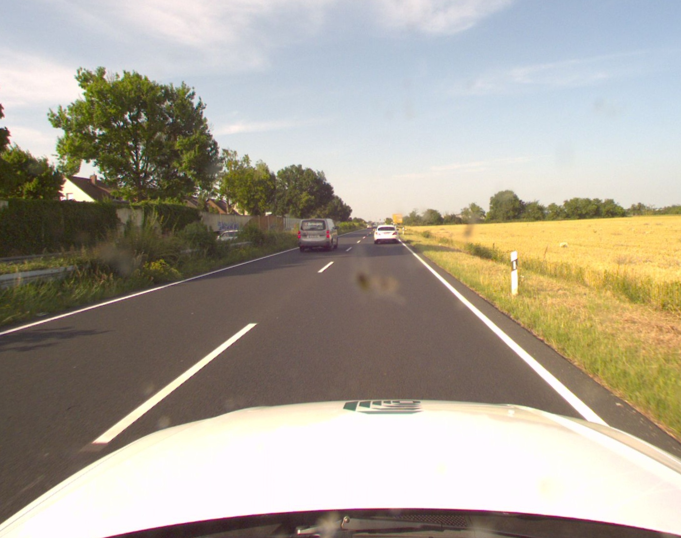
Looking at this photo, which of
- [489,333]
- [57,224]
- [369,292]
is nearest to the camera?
[489,333]

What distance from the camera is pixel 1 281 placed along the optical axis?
9.46 m

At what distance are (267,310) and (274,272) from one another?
6.92 meters

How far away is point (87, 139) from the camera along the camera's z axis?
150 feet

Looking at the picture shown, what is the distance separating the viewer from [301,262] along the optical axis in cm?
1957

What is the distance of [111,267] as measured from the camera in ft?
41.8

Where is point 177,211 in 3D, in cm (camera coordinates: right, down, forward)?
(-1516, -543, 4523)

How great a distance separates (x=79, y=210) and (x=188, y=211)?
17025 mm

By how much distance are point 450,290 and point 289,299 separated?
3503 mm

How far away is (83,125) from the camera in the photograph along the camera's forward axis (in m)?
45.4

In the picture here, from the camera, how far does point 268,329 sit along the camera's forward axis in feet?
22.9

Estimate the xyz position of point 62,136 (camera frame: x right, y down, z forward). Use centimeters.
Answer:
(-2613, -1252, 4567)

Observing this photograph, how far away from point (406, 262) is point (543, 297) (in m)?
9.23

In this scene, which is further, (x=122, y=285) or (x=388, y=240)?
(x=388, y=240)

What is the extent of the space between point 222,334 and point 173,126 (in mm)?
49188

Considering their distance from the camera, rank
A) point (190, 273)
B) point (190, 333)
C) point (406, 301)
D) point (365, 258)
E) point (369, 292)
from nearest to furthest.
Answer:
point (190, 333) < point (406, 301) < point (369, 292) < point (190, 273) < point (365, 258)

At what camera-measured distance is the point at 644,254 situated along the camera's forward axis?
20534 millimetres

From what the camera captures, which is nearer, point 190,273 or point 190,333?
point 190,333

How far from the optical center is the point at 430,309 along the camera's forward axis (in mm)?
8268

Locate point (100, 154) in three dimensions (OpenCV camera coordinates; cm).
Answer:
(-2403, -1150, 4859)

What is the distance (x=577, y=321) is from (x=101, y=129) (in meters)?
56.7

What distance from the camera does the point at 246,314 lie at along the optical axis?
8.37 metres

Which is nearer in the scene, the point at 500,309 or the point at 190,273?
the point at 500,309
